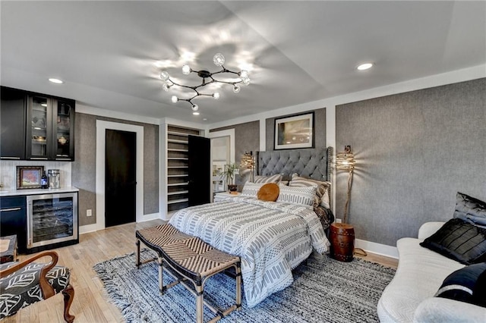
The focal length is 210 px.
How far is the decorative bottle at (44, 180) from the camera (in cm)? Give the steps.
Edges: (44, 170), (44, 188)
Actual size ≈ 30.5 cm
Size in pixels = 188 - 170 = 18 px
Depth = focal length × actual size / size in pixels = 210 × 30.5 / 18 = 355.8 cm
